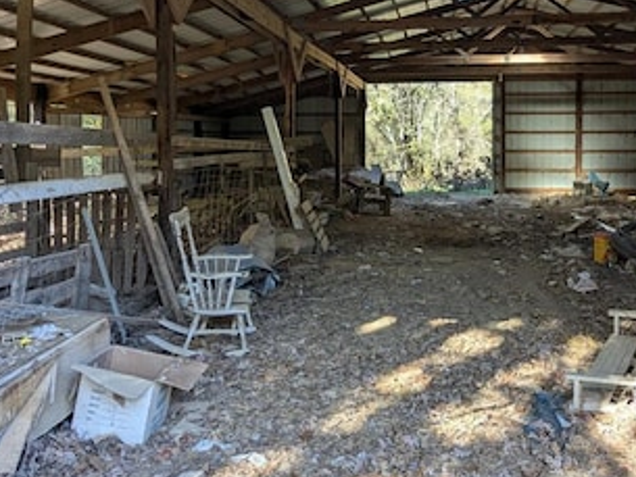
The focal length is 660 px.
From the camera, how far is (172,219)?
17.2ft

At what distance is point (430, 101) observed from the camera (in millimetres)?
23020

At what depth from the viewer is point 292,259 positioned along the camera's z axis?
812 centimetres

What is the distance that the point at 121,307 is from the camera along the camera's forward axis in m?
5.72

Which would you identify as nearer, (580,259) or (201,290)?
(201,290)

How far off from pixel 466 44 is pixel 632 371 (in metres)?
10.6

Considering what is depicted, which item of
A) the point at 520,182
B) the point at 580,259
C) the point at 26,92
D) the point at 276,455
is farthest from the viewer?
the point at 520,182

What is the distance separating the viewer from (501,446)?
332 centimetres

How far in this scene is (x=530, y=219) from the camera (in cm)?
1161

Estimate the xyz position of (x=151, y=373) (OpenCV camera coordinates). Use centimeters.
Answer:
(-93, 75, 400)

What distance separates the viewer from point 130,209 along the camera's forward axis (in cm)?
597

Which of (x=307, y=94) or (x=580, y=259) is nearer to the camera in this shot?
(x=580, y=259)

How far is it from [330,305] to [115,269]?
1868 mm

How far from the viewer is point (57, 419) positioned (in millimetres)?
3547

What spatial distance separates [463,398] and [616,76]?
50.1 ft

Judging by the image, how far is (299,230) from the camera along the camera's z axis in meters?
8.70

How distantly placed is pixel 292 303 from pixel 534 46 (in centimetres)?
1093

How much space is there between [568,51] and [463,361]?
12007mm

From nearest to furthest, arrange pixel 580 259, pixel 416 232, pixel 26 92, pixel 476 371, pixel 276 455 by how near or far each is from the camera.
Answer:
pixel 276 455 → pixel 476 371 → pixel 26 92 → pixel 580 259 → pixel 416 232

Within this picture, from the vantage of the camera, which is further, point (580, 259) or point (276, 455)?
point (580, 259)

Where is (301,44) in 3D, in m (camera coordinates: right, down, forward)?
(-0.26, -3.30, 10.91)

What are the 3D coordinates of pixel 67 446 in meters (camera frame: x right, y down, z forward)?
(-1.16, 0.96, 3.41)

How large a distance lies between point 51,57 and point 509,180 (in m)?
11.8
